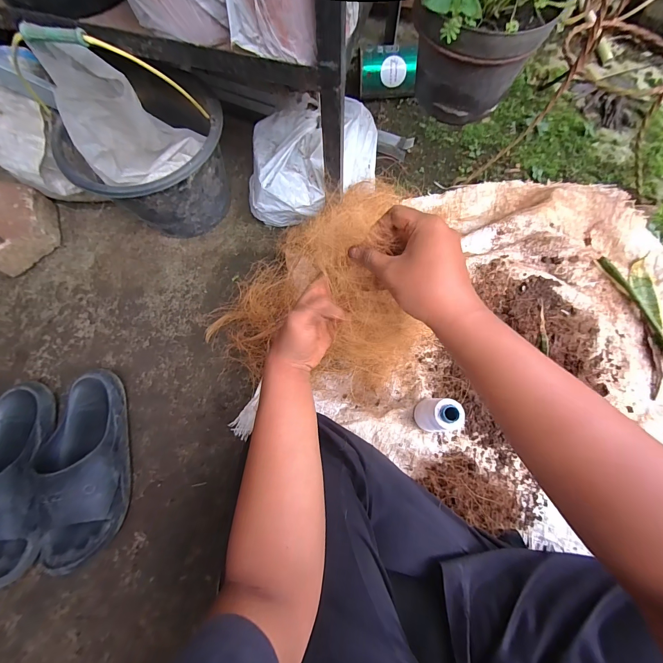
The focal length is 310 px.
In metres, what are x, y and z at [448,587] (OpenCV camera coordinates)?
(0.144, 0.314, 0.378)

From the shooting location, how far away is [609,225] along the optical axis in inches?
24.93

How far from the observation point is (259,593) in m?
0.30

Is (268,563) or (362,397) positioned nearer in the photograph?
(268,563)

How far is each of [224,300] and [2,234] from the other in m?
0.47

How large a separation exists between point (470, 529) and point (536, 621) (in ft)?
0.37

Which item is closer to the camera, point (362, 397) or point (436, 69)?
point (436, 69)

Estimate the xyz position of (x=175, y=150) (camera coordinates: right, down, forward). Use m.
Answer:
(-0.292, -0.340, 0.584)

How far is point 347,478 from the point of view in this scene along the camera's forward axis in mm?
394

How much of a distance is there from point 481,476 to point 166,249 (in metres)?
0.76

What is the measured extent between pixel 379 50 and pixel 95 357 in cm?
91.1

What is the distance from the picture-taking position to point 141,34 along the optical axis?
411mm

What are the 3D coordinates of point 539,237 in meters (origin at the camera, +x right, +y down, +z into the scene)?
(0.416, -0.188, 0.612)

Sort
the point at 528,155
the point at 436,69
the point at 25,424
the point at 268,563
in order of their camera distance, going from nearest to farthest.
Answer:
the point at 268,563 < the point at 436,69 < the point at 25,424 < the point at 528,155

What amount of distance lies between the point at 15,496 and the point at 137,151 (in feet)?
1.93

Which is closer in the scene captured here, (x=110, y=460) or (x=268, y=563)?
(x=268, y=563)

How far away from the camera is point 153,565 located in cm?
51.0

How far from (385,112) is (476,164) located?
0.27m

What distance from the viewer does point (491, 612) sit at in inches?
14.88

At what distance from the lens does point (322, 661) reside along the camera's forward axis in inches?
13.06

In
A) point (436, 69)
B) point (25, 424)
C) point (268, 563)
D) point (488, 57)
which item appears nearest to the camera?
point (268, 563)

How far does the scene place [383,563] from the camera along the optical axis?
0.38 m

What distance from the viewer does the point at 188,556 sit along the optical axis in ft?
1.67
